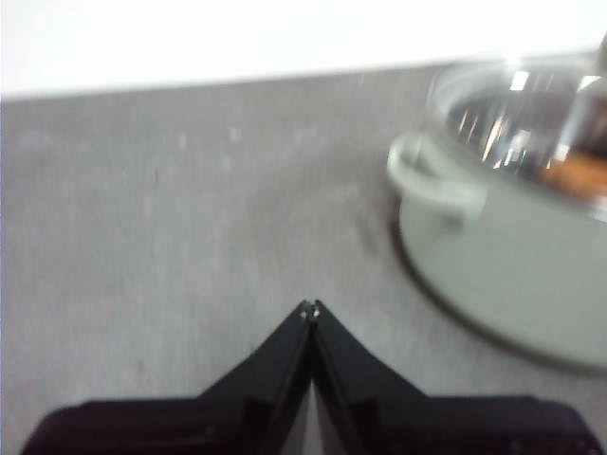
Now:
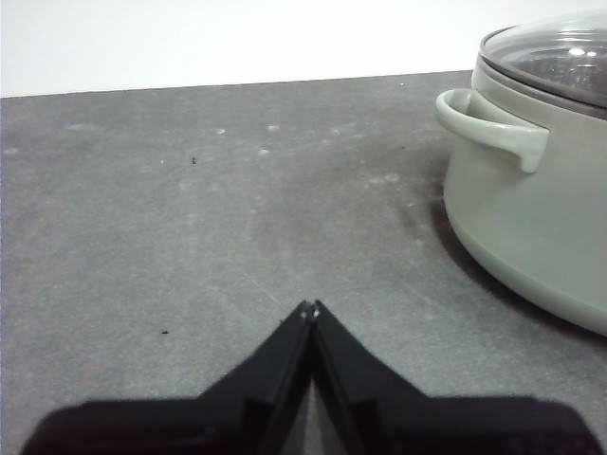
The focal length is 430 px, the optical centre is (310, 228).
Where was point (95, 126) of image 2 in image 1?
[50, 134]
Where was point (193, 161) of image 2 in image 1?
[156, 174]
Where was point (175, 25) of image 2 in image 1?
[130, 23]
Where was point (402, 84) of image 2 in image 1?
[362, 84]
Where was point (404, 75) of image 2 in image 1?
[363, 72]
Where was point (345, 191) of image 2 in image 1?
[308, 206]
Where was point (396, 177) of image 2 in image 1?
[357, 190]
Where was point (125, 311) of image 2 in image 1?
[99, 345]
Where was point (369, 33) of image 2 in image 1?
[328, 31]
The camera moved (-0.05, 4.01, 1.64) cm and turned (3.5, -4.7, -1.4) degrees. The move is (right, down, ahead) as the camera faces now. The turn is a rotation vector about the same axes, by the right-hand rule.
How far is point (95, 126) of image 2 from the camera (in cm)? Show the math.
Same point in image 1: (50, 134)
Lens distortion: small
With the camera's turn undone = (50, 134) rotated by (-3.5, 4.7, 1.4) degrees = (100, 159)
Shift in y = 159 - 126 = 33 px
Pixels from centre = 159 - 228 = -69 px
Depth = (focal length · move down - pixels from centre · move ahead) / shift = (430 · 4.01 - (-69) · 1.64) / 33 = (1724.3 - (-113.16)) / 33 = 1837.46 / 33 = 55.7 cm
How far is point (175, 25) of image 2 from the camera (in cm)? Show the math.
Same point in image 1: (130, 23)
Lens distortion: small
With the camera's turn undone = (130, 23) rotated by (-3.5, 4.7, 1.4) degrees = (179, 56)
Shift in y = 56 - 25 = 31 px
Pixels from centre = 56 - 228 = -172 px
Depth = (focal length · move down - pixels from centre · move ahead) / shift = (430 · 4.01 - (-172) · 1.64) / 31 = (1724.3 - (-282.08)) / 31 = 2006.38 / 31 = 64.7 cm
